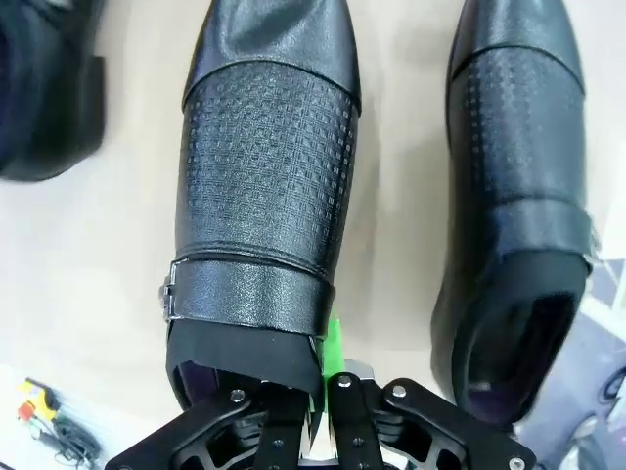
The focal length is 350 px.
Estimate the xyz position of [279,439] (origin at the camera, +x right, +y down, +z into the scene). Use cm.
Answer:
(-0.9, 5.0, 8.1)

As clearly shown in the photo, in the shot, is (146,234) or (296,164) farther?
(146,234)

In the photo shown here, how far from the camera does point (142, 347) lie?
29.2 centimetres

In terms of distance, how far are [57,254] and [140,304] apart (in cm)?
9.7

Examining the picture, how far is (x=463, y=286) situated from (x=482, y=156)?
6.0 cm

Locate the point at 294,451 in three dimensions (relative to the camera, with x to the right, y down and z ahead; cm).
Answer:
(-0.5, 5.1, 7.7)

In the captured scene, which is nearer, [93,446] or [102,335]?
[102,335]

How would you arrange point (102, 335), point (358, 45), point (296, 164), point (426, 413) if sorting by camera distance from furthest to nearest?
point (102, 335)
point (358, 45)
point (296, 164)
point (426, 413)

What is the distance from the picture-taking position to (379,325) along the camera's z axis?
0.824 feet

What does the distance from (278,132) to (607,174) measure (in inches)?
9.02

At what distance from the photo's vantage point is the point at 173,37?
182 millimetres

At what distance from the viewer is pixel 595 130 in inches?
6.81

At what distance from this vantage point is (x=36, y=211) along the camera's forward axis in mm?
247

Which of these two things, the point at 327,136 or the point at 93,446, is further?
the point at 93,446

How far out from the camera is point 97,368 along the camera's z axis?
0.320 meters

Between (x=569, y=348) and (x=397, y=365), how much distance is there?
1.500 m

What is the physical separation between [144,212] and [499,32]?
0.807 feet

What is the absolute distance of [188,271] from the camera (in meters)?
0.111

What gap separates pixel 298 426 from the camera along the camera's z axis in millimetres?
86

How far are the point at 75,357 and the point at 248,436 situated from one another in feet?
1.123

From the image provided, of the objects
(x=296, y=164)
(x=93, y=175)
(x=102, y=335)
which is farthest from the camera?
(x=102, y=335)

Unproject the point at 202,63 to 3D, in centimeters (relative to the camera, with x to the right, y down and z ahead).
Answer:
(-4.3, -6.9, 12.0)

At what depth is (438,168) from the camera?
200 millimetres
